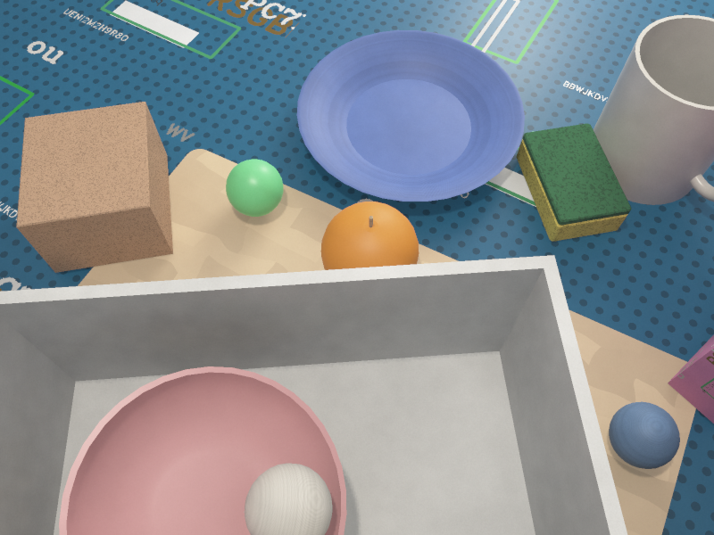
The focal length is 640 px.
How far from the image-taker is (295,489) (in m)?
0.298

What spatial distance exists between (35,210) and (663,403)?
43.2 centimetres

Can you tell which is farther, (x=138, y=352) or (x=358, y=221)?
(x=358, y=221)

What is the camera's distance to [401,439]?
0.406m

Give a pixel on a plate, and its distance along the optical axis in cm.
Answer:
(410, 115), 54.0 cm

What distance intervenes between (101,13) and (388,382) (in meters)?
0.452

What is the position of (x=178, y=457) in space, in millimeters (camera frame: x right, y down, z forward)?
(-93, 100, 334)

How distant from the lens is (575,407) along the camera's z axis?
0.987 ft

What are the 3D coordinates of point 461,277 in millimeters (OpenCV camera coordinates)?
(55, 5, 335)

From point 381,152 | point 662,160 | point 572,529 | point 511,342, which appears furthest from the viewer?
point 381,152

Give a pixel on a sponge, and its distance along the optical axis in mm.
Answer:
(572,182), 475 mm

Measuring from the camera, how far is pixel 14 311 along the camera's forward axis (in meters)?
0.330

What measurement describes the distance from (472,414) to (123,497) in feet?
0.706

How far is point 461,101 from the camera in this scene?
1.796ft

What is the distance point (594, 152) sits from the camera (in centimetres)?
48.9

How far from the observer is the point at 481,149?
51.5 cm

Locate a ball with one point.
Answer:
[643,435]

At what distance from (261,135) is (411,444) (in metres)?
0.283

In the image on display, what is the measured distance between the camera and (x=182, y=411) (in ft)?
1.100

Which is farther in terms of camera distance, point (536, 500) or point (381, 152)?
point (381, 152)
